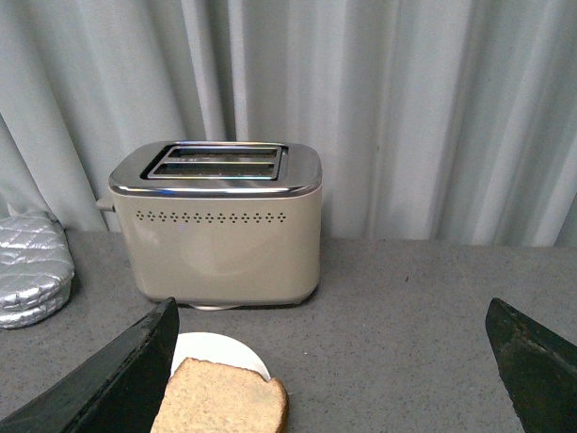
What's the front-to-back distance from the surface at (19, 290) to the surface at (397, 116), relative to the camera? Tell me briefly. About 0.11 meters.
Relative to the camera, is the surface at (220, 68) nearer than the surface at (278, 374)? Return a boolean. False
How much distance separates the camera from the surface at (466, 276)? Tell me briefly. The depth is 0.56 meters.
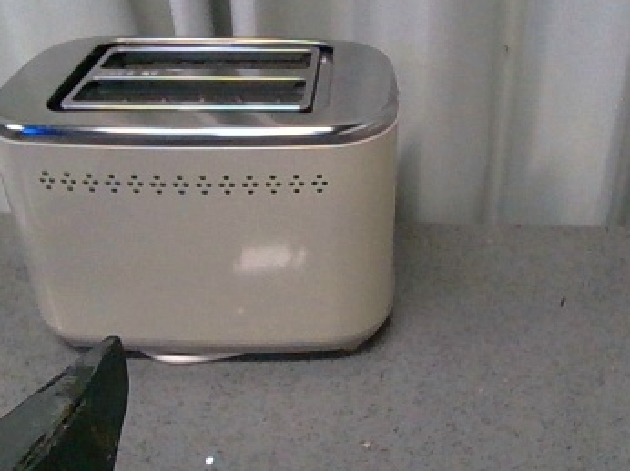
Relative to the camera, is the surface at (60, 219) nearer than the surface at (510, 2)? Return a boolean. True
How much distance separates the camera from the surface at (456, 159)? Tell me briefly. The depth is 0.64 meters.
